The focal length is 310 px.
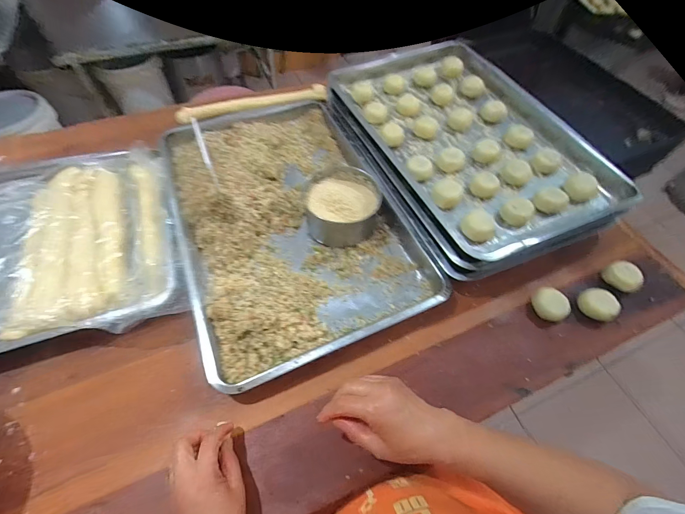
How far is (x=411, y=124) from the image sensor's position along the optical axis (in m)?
0.713

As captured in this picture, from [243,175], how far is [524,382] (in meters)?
0.598

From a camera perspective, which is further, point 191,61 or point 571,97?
point 191,61

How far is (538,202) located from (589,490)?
46.4 centimetres

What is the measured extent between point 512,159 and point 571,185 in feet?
0.405

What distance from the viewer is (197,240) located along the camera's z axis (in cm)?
57.7

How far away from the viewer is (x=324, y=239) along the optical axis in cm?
60.5

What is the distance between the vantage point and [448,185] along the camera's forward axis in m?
0.598

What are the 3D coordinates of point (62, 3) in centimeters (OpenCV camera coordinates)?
(-103.7, -93.9, 116.2)

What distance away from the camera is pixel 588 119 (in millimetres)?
1121

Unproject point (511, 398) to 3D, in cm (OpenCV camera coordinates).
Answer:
(24.8, 20.9, 46.3)

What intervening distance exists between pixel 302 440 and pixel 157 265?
34.2 centimetres

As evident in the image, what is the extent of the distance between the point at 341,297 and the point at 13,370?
0.497m

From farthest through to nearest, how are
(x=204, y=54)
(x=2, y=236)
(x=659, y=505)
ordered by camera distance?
(x=204, y=54), (x=2, y=236), (x=659, y=505)

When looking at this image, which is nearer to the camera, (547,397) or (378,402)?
(378,402)

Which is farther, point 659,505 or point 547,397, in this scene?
point 547,397

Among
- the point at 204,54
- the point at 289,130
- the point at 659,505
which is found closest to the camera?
the point at 659,505

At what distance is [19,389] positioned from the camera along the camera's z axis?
0.450 m

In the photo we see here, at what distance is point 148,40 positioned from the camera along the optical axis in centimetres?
136.9

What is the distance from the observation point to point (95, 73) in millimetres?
1353

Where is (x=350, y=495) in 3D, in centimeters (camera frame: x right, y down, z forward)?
(1.1, 31.5, 41.4)

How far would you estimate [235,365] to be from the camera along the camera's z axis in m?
0.464

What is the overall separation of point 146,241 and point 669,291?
0.936m
